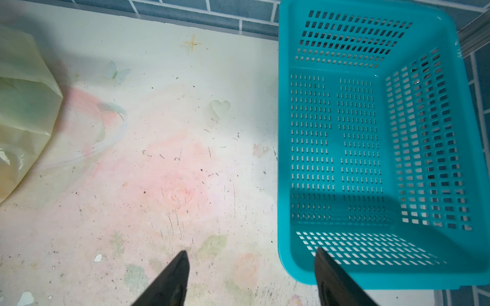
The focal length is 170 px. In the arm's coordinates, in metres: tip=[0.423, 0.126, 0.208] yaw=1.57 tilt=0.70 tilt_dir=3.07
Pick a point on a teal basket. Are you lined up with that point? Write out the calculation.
Teal basket: at (281, 132)
Spot straight below the gripper: (239, 220)
Offset right in the picture ~ 0.046 m
Offset up in the picture ~ 0.101 m
Picture right, in the arm's axes = (cos(yaw), sin(yaw)) = (cos(1.57), sin(1.57)) = (0.001, 1.000)
Picture up, in the arm's axes = (-sin(yaw), cos(yaw)) = (-1.000, 0.001)
Move = offset right * picture right + offset up * picture up = 0.046 * (0.001, 1.000) + 0.101 * (-1.000, 0.001) = (-0.101, 0.046) m
Goal = tip + move = (0.423, 0.126) + (-0.101, 0.046) = (0.322, 0.172) m
Distance to move = sqrt((-0.101)**2 + 0.046**2) = 0.111 m
Lined up (within 0.02 m)? 0.111 >= 0.02, so no
